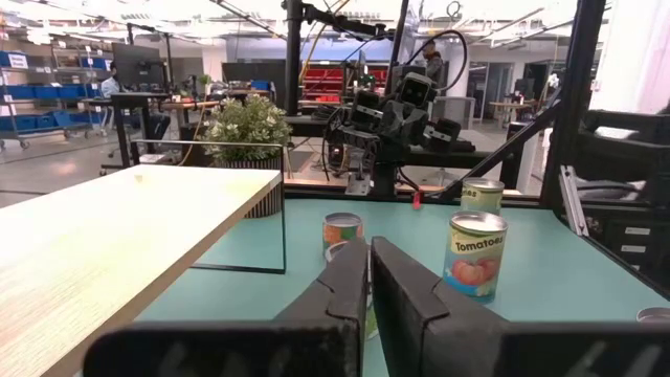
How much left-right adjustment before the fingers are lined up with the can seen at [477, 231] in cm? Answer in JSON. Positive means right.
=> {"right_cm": 15}
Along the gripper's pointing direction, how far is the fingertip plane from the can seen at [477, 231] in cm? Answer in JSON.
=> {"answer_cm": 26}
